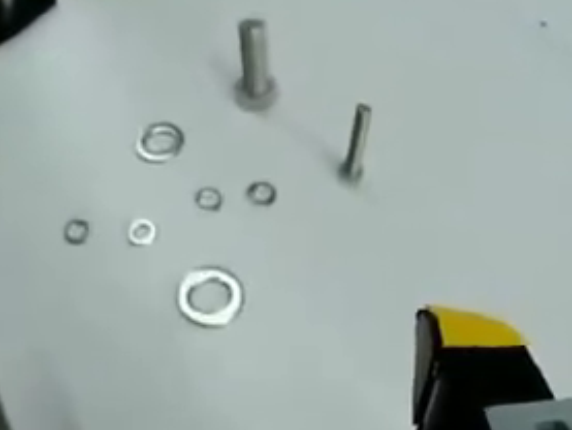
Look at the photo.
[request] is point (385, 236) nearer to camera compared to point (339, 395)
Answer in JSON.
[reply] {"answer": false}
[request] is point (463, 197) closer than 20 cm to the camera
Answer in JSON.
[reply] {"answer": false}
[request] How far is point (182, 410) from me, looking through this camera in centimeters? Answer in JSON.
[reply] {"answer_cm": 20.1}
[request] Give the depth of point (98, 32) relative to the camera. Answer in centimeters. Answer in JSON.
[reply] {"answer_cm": 37.9}
